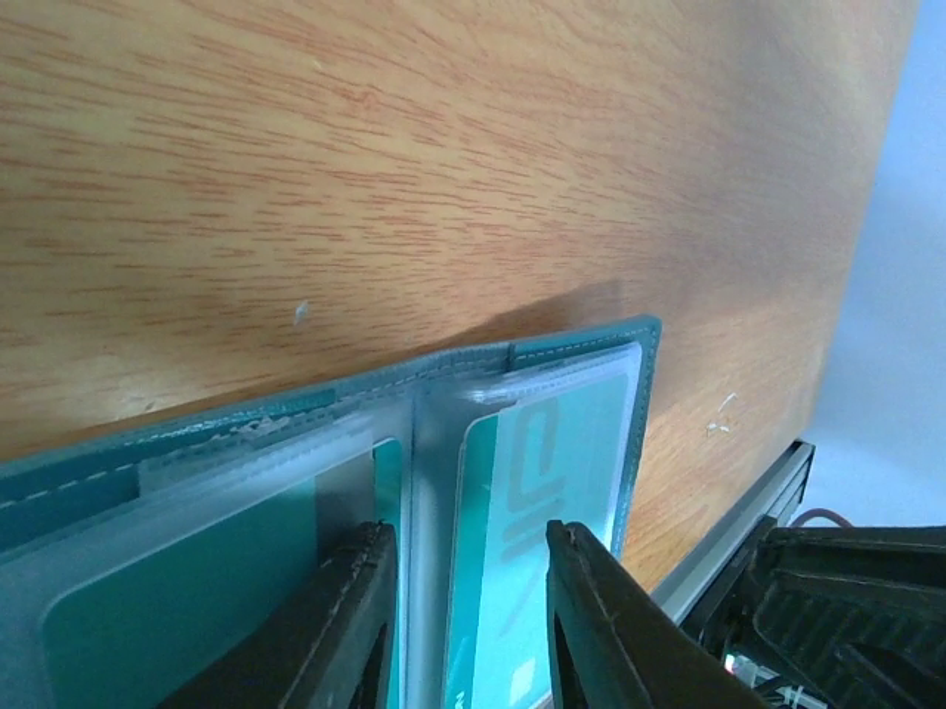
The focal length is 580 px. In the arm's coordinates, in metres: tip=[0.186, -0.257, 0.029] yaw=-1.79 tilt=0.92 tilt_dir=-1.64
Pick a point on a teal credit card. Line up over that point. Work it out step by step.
Teal credit card: pixel (540, 461)
Where the gripper would land: (425, 530)
Error right in the image ≈ 0.028 m
Error up in the image ≈ 0.004 m
Image right, in the arm's axes = (cos(yaw), sin(yaw)) = (cos(-1.79), sin(-1.79)) = (-0.217, -0.976)
Image up, in the arm's axes = (-sin(yaw), cos(yaw)) = (0.976, -0.217)
Move = error right * image right + error up * image up = 0.028 * (-0.217, -0.976) + 0.004 * (0.976, -0.217) = (-0.002, -0.028) m
Target = tip + move = (0.186, -0.257) + (-0.002, -0.028) = (0.184, -0.285) m
Distance to move = sqrt((-0.002)^2 + (-0.028)^2) = 0.028 m
Lined up to begin with (within 0.02 m)? 0.028 >= 0.02, so no
